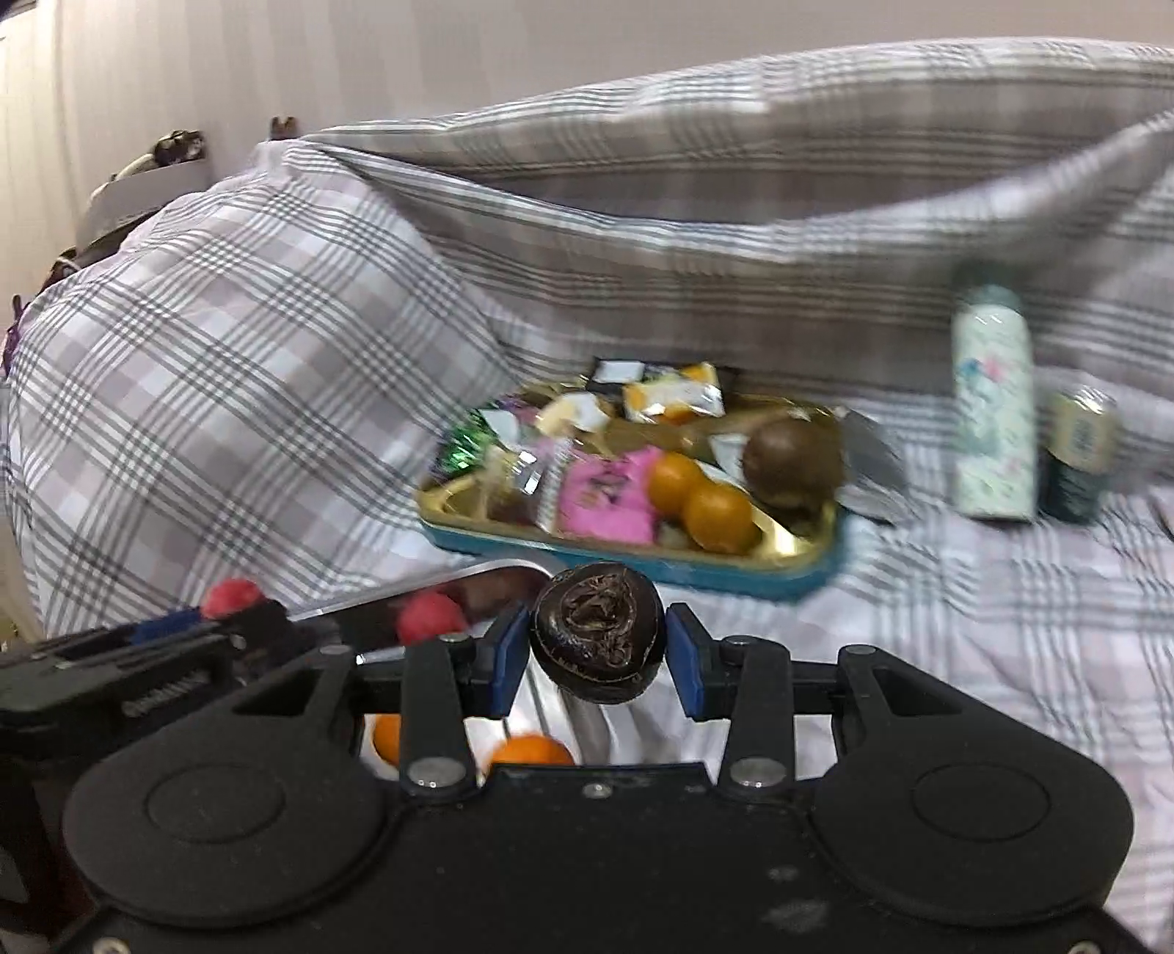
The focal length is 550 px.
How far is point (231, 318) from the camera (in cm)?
36.4
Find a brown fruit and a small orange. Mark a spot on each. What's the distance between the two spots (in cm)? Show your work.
Brown fruit: at (792, 465), depth ≈ 31.9 cm
Small orange: at (674, 475), depth ≈ 31.5 cm
Offset in the image plane ≈ 7.4 cm
Depth offset = 31.9 - 31.5 = 0.4 cm
Distance = sqrt(offset in the image plane^2 + depth offset^2) = sqrt(7.4^2 + 0.4^2) = 7.4 cm
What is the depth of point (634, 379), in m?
0.470
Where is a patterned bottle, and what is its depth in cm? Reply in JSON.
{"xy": [992, 343], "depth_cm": 30.4}
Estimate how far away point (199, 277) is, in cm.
35.7
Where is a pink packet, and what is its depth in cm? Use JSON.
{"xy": [605, 498], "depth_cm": 34.9}
